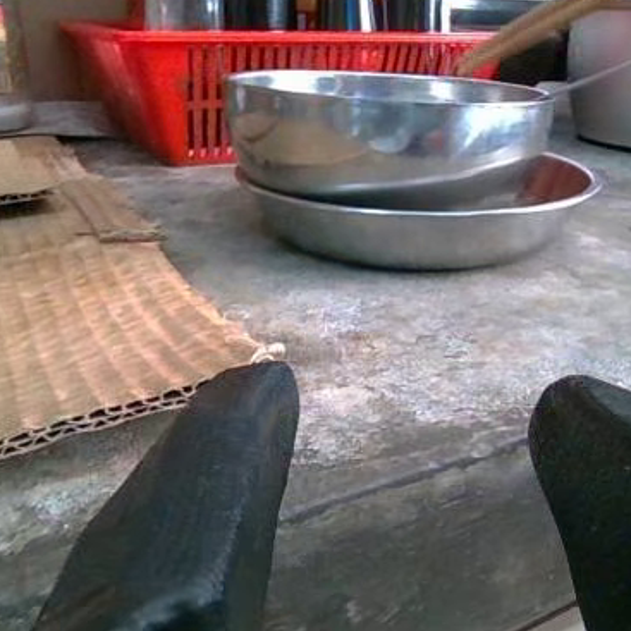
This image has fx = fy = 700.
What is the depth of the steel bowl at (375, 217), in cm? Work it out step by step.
Real span ≈ 12.9 cm
Opposite edges: (266, 223), (573, 207)
Apparent span = √((573 - 266)² + (223 - 207)²) = 307 px
Depth = focal length × real span / apparent span = 700 × 12.9 / 307 = 29.4 cm
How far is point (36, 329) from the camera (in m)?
0.211
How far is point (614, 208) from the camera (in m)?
0.396
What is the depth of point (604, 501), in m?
0.080
